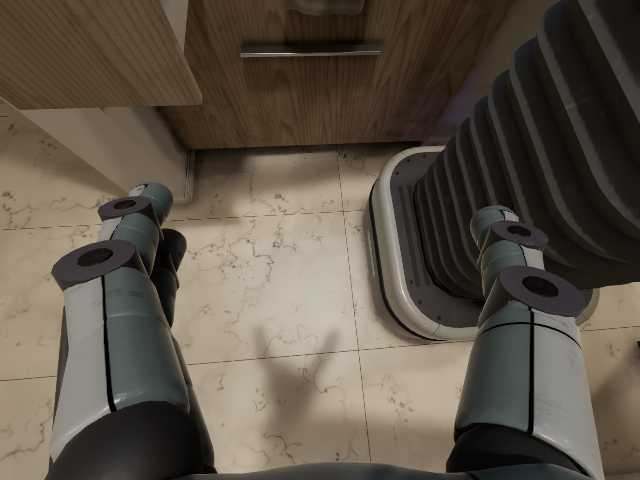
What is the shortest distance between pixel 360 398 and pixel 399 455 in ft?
0.54

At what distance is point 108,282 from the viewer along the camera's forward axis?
0.06 metres

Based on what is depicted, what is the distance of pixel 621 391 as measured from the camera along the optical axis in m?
0.79

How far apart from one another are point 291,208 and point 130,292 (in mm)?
869

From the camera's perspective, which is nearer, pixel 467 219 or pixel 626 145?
pixel 626 145

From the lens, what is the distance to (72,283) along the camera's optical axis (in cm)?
6.3

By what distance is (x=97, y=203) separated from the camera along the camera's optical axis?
897 mm

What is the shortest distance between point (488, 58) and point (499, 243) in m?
0.82

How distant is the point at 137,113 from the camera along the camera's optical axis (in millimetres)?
637

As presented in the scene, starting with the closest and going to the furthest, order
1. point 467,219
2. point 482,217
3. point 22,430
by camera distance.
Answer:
point 482,217 < point 467,219 < point 22,430

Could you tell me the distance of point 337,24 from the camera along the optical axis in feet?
1.83

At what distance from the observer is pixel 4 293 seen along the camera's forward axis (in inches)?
31.60

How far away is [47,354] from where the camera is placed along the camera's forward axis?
0.76m

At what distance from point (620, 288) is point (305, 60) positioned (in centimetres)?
116.2

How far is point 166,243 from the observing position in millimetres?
120

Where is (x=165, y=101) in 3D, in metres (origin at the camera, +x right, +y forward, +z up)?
(-0.201, 0.363, 0.180)

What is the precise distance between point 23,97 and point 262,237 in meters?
0.60

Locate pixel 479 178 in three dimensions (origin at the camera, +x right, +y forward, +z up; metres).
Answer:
(0.246, 0.430, 0.095)

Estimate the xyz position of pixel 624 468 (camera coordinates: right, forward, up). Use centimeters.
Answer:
(80.3, 73.6, -60.3)

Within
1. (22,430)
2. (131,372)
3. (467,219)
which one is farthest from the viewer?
(22,430)

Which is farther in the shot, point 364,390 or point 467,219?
point 364,390

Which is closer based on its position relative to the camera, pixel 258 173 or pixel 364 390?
pixel 364 390

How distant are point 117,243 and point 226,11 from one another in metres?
0.63
